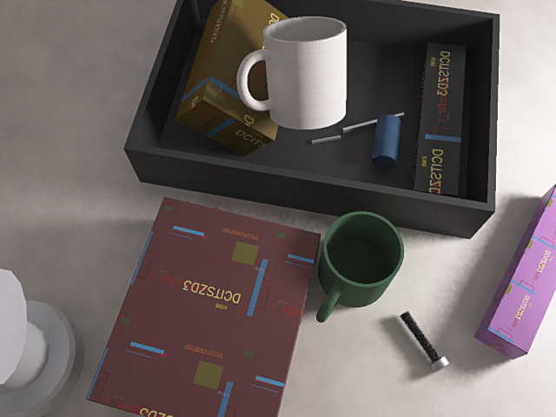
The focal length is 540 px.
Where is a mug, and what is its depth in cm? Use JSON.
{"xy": [301, 72], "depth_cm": 51.2}
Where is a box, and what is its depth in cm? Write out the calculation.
Position in the image: (208, 316)
Edge pixels: (124, 299), (296, 340)
Size in pixels = √((296 − 124)² + (340 − 299)²) = 177 px
True size ≈ 16.4 cm
Distance from the camera = focal length × true size / size in pixels = 540 × 16.4 / 177 = 50.0 cm
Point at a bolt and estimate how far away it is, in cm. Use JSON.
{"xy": [425, 343], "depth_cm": 53.4}
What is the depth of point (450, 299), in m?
0.565
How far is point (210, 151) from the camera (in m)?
0.636
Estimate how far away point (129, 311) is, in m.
0.495
